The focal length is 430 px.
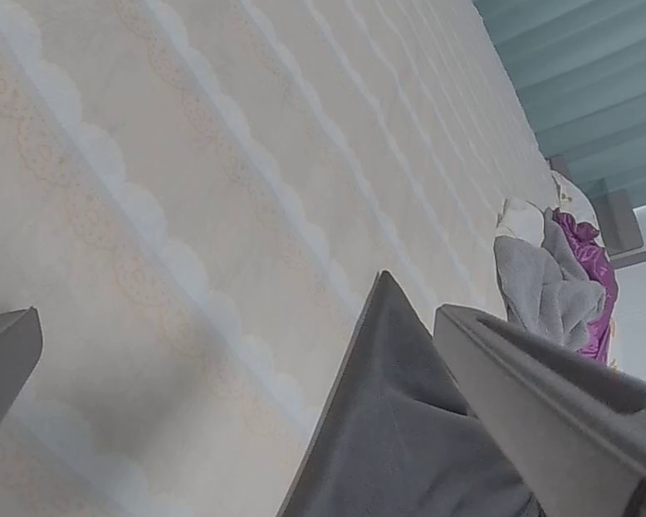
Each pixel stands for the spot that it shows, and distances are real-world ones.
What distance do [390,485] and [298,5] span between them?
319mm

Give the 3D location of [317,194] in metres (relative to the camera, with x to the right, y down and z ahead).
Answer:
(-0.003, -0.038, 0.259)

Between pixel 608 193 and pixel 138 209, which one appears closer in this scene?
pixel 138 209

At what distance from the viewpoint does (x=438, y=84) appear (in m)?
0.525

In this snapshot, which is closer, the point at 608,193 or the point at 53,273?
the point at 53,273

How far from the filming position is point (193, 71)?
0.618ft

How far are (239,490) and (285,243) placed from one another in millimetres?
120

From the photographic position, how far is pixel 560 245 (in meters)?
0.648

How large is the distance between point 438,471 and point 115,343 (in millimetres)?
237

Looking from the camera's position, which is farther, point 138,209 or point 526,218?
point 526,218

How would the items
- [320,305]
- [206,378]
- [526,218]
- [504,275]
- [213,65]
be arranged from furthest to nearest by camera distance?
[526,218] > [504,275] > [320,305] > [213,65] > [206,378]

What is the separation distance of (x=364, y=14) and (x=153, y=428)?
1.250 ft

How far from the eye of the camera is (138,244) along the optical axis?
0.518 ft

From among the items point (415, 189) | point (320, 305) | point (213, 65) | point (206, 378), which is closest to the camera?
point (206, 378)

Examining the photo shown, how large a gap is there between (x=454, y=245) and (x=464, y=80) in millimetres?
361

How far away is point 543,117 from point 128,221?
1.802 meters

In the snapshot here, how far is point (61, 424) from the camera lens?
0.419ft

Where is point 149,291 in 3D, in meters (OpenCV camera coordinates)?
(-0.065, 0.015, 0.160)

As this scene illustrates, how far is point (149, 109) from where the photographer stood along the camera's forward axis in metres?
0.165

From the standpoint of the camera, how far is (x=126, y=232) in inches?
6.05

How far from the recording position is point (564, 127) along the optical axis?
1596 millimetres

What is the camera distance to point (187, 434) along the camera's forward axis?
16.9cm

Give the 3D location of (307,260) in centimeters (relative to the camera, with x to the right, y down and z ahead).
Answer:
(-0.8, 0.1, 24.5)
